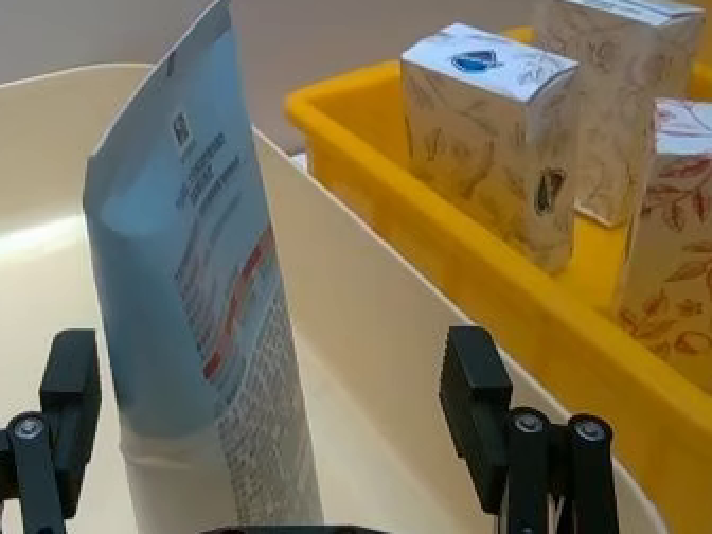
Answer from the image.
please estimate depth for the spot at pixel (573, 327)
Its depth is about 9.8 inches.
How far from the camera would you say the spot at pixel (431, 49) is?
I'd say 12.9 inches.
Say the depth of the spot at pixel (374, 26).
I'd estimate 18.3 inches.
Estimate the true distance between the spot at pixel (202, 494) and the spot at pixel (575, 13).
I'd say 11.2 inches.
